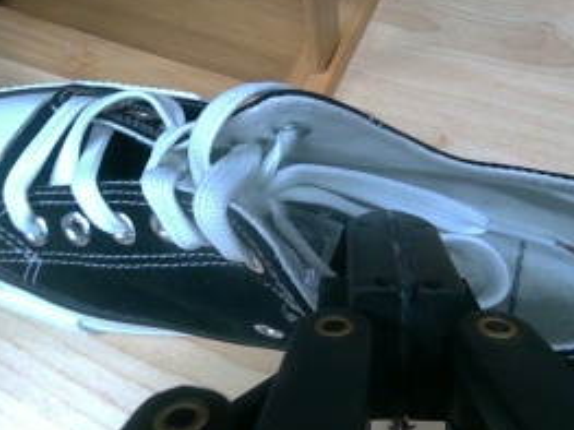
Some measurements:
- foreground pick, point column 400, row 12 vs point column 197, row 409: point column 197, row 409
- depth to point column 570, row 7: 8.4 in
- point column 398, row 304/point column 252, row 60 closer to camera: point column 398, row 304
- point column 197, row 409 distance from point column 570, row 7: 9.6 in
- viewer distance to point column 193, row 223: 4.0 in
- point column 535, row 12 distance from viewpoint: 8.4 in
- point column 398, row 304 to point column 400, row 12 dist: 7.3 in
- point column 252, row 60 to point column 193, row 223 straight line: 5.3 in
